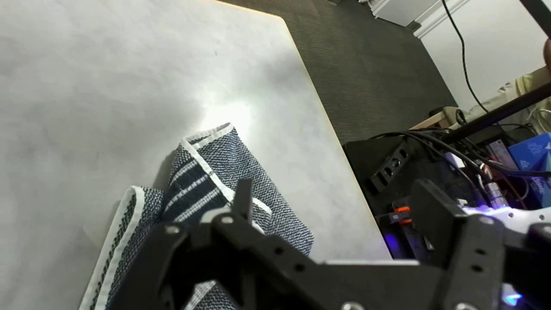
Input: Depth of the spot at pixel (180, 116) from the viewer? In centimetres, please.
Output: 38.9 cm
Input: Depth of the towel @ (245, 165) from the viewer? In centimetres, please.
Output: 39.0 cm
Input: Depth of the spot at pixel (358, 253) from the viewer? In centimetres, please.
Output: 46.4 cm
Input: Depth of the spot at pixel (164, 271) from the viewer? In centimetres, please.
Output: 8.9 cm
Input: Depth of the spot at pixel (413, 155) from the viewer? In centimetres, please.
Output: 72.3 cm
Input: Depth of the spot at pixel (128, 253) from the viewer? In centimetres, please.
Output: 27.3 cm
